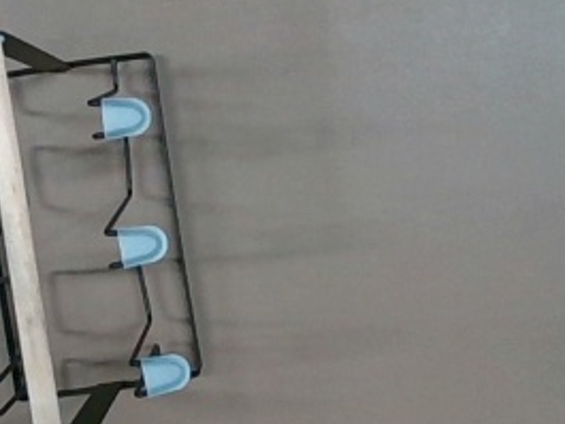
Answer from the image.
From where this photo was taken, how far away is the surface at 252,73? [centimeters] approximately 57 cm
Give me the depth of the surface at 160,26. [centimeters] approximately 56 cm
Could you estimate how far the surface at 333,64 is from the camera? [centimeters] approximately 57 cm
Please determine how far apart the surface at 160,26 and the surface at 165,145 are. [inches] approximately 3 in
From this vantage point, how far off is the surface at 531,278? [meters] approximately 0.59 m
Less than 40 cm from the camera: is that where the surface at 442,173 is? no
